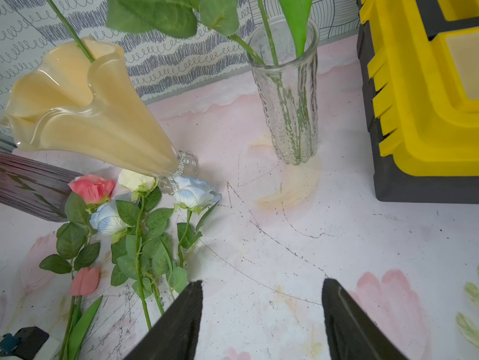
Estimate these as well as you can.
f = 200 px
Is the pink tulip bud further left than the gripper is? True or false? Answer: true
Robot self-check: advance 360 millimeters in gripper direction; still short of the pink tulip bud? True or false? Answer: false
